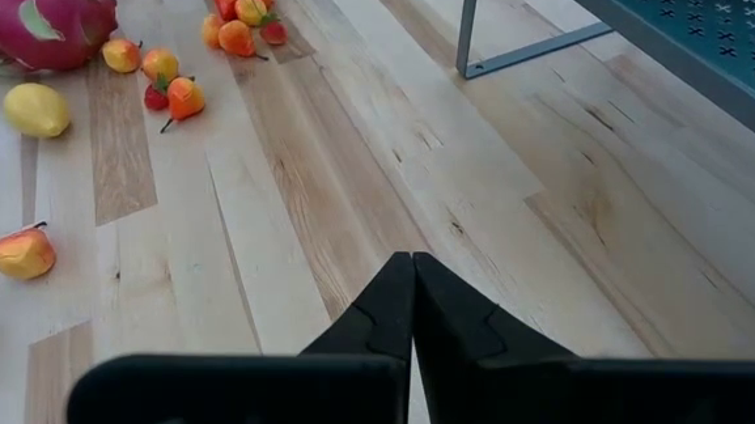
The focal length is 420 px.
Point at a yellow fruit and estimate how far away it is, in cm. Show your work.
Location: (35, 107)
Edge pixels: (36, 84), (36, 136)
Apparent size = 136 - 84 = 52 px
Real size ~ 4.4 cm
Distance from the camera = focal length * real size / apparent size = 420 * 4.4 / 52 = 35.5 cm
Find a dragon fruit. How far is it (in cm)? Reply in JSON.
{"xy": [47, 13], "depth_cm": 36.8}
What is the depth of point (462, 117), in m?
0.352
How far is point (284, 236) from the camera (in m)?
0.296
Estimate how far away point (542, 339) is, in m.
0.062
